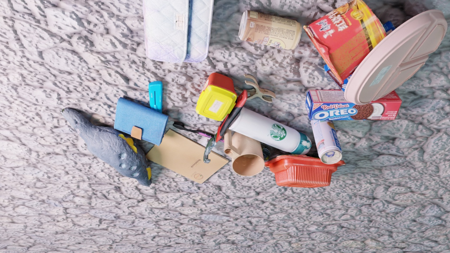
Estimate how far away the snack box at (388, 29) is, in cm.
70.4
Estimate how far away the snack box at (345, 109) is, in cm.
77.3
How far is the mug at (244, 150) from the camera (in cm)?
84.9
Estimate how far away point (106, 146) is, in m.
0.855
